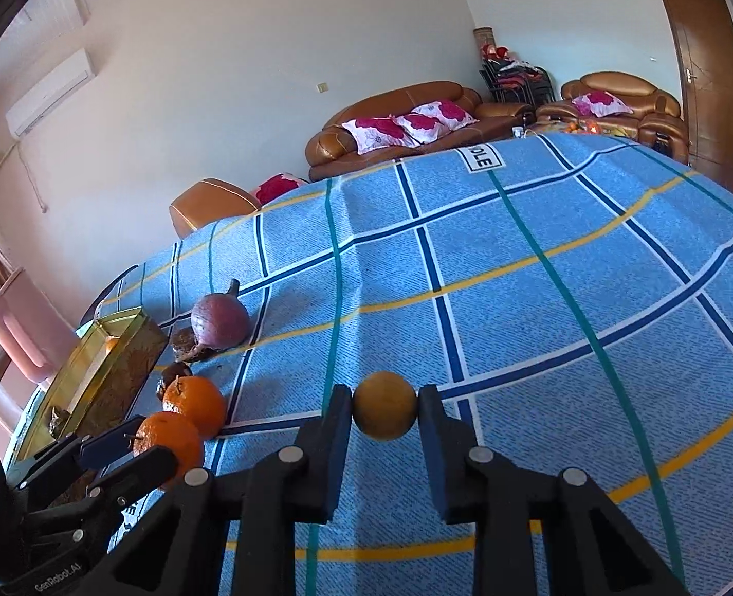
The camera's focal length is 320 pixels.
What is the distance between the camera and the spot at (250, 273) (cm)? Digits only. 30.9
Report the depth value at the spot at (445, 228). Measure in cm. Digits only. 24.7
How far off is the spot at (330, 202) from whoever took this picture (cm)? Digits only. 29.5
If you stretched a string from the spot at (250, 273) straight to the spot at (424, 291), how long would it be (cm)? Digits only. 18.5
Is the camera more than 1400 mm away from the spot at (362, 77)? Yes
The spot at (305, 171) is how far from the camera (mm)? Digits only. 2571
